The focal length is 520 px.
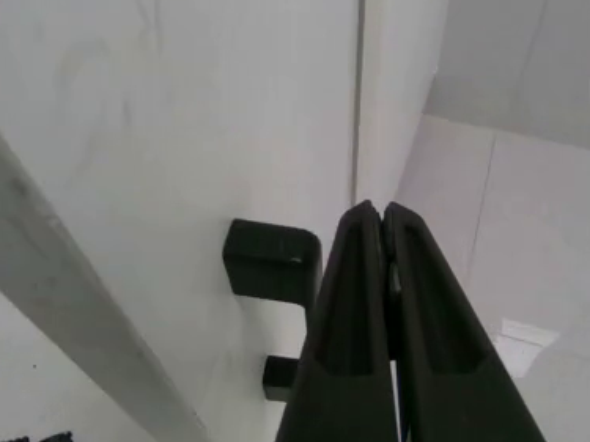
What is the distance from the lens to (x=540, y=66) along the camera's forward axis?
102.7cm

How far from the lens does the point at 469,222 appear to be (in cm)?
96.2

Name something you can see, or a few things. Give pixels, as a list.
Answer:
- black door handle (272, 257)

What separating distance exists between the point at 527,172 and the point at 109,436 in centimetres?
89.4

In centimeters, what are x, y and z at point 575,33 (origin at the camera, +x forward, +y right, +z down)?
(95.7, 54.2, -36.3)

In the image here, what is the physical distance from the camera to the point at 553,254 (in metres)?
0.900

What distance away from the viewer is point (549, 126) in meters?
1.088

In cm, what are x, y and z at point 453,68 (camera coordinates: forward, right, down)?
(109.8, 34.5, -33.0)

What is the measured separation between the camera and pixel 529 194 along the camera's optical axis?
3.240ft

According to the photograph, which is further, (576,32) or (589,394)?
(576,32)

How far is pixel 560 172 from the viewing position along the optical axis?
1.011m

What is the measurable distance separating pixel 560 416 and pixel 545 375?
2.55 inches

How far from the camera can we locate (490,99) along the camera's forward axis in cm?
111.3

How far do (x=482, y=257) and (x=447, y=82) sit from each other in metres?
0.429

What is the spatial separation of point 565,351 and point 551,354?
25 mm

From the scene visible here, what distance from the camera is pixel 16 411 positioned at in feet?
2.723
